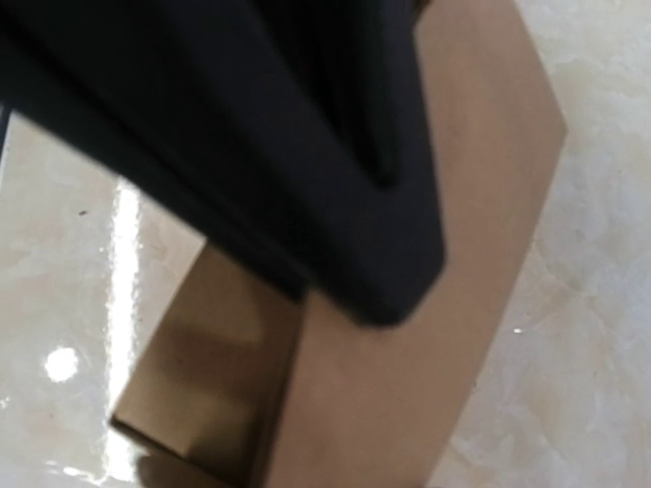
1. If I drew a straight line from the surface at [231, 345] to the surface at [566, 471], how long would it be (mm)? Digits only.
163
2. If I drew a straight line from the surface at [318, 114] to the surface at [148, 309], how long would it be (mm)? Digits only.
184
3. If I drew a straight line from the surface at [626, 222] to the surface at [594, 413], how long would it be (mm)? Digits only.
92
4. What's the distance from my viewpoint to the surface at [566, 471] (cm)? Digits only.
19.0
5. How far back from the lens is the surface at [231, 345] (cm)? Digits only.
10.3
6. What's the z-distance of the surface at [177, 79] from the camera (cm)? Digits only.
3.8
